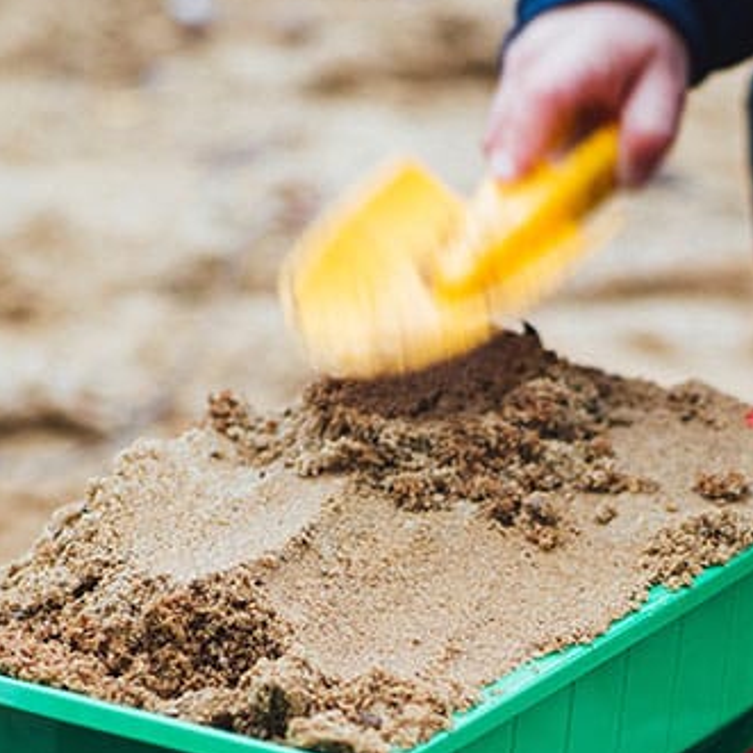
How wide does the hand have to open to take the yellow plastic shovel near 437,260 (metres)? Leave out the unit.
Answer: 0.065
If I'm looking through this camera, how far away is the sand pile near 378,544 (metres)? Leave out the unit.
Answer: 0.944
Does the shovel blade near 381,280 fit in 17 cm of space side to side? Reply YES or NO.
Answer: YES.
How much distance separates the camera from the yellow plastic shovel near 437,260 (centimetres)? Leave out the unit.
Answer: 106.7
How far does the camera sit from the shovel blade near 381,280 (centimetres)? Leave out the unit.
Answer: 105.6
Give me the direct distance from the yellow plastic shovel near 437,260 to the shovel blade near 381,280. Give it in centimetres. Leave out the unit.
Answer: 2.3
